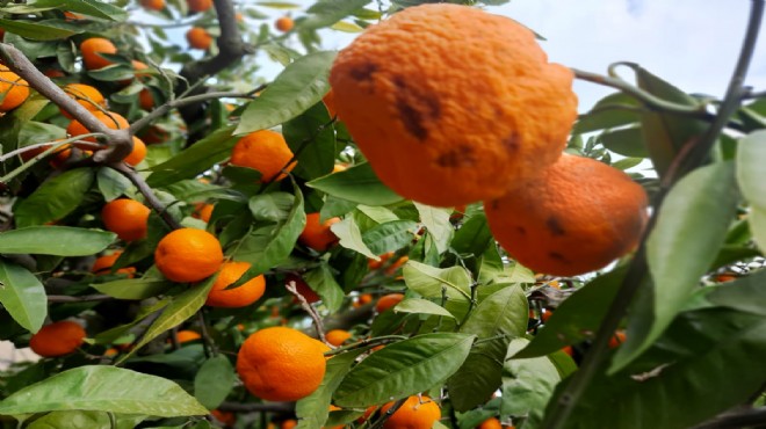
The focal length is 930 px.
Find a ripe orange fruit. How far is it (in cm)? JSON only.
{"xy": [448, 106], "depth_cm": 32.3}
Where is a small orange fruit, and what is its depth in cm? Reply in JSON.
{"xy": [570, 217], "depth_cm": 34.8}
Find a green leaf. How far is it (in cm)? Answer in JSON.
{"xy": [680, 251], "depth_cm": 29.5}
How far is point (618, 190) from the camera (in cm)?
35.5
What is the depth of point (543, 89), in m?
0.34
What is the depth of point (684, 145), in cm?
33.8
